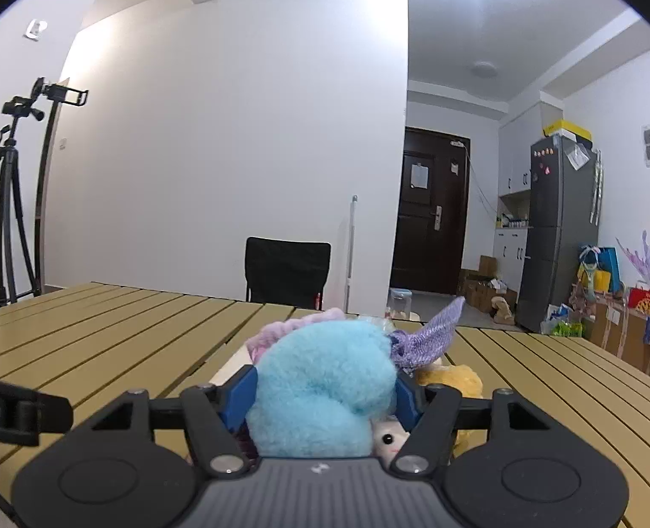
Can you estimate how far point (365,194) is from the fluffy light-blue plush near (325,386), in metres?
roughly 1.69 m
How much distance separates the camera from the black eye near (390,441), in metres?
Its depth is about 0.16 m.
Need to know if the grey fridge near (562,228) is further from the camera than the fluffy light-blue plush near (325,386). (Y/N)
Y
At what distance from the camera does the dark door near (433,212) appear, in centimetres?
I'd say 396 cm.
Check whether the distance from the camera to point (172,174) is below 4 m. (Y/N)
Y
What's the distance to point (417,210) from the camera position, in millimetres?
3982 mm or so.
